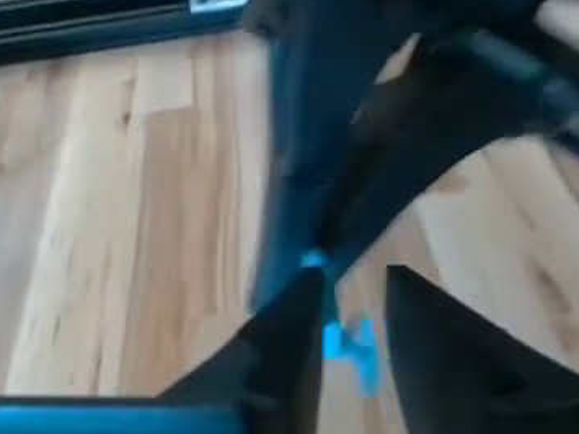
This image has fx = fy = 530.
Say the depth of pixel <473, 193>. Use millimetres. Answer: The depth of pixel <473, 193> is 303 mm.
What's the distance between pixel <30, 35> and pixel <457, 261>? Use millimetres. Answer: The vector from pixel <30, 35> to pixel <457, 261> has a length of 375 mm.
In this photo, does pixel <400, 328> lie less than 130 mm from the point the shot was taken from? True or false? Answer: True
Could you estimate how far pixel <457, 261> is from the camera? Use millimetres. Answer: The distance between the camera and pixel <457, 261> comes out to 276 mm.
Which is at a greater distance from the camera, pixel <351, 181> or pixel <30, 35>? Answer: Depth comparison of pixel <351, 181> and pixel <30, 35>: the farther is pixel <30, 35>.
Is the camera more than 200 mm away from pixel <116, 302>? True or false? Answer: True
What distance separates pixel <85, 128> from the camera? Use millimetres. Answer: From where the picture was taken, pixel <85, 128> is about 377 mm away.
I want to know how far pixel <85, 128> is from pixel <400, 328>. Use millimetres. Answer: Measured point to point, pixel <85, 128> and pixel <400, 328> are 340 mm apart.
